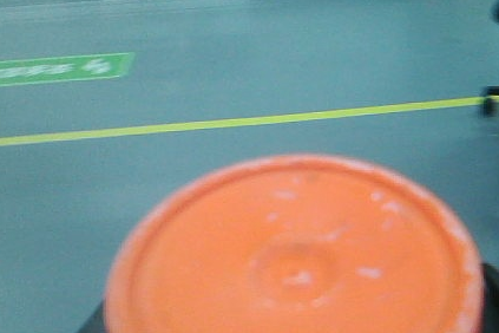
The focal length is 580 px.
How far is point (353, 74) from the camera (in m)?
2.481
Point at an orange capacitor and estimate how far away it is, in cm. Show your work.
Position in the image: (294, 289)
Opposite edges: (105, 301), (483, 301)
Span in pixels = 483 − 105 = 378 px
Real span ≈ 4.8 cm
Depth = focal length × real span ÷ span in pixels = 580 × 4.8 ÷ 378 = 7.4 cm
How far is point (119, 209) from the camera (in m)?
1.749
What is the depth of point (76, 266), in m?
1.552
